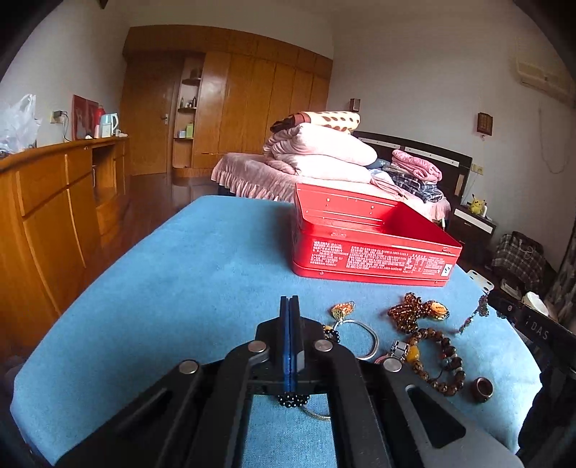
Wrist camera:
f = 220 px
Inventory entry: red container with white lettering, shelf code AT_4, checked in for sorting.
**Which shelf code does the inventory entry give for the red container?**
AT_4

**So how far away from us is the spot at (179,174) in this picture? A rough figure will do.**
Roughly 299 cm.

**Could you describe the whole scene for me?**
A blue-topped table holds a red container with white printed text and a scattering of beaded jewellery, with a black gripper reaching in from the front. Behind it is a bedroom with a bed piled with folded bedding and pillows, and tall wooden wardrobes. A wooden cabinet runs along the left wall.

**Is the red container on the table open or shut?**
Open at the top

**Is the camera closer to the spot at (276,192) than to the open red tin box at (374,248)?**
No.

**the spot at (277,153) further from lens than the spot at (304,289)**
Yes.

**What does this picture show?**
It shows a black gripper over a blue table with beaded jewellery and a red container, in a bedroom with wooden furniture.

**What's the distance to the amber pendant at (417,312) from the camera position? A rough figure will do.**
Roughly 21 cm.

